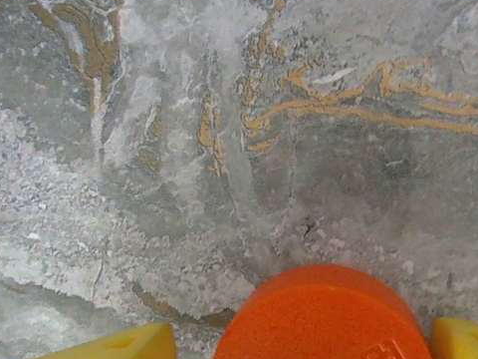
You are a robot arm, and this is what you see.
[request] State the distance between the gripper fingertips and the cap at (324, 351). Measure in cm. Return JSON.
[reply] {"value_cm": 1.1}
